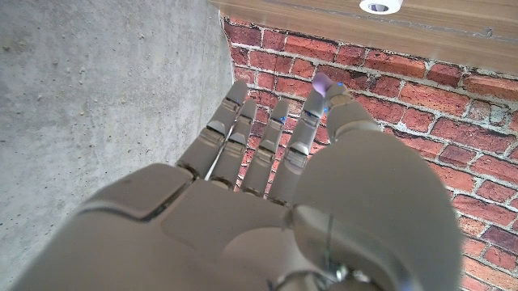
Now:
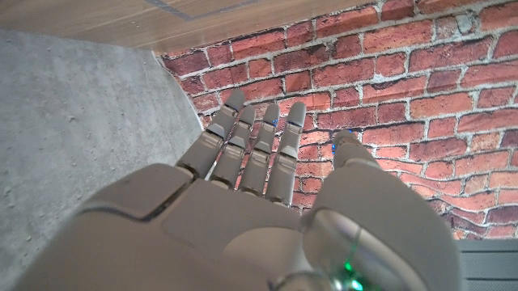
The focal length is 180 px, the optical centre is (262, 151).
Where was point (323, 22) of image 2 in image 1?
[375, 55]
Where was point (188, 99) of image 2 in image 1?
[231, 65]
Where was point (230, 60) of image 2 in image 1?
[280, 49]
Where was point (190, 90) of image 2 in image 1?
[235, 58]
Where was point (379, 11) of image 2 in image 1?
[427, 69]
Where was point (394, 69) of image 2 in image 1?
[418, 126]
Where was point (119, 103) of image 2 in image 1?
[178, 41]
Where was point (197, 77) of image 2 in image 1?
[246, 50]
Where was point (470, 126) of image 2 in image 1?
[462, 206]
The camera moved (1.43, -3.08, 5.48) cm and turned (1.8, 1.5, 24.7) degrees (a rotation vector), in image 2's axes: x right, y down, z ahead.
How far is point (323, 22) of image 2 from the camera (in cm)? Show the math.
Match in image 1: (375, 55)
Lens distortion: small, but non-square pixels can throw off triangulation
Depth by eye ≈ 57.6 cm
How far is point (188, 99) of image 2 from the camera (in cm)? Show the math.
Match in image 1: (231, 65)
Lens distortion: small, but non-square pixels can throw off triangulation
Depth by eye ≈ 73.6 cm
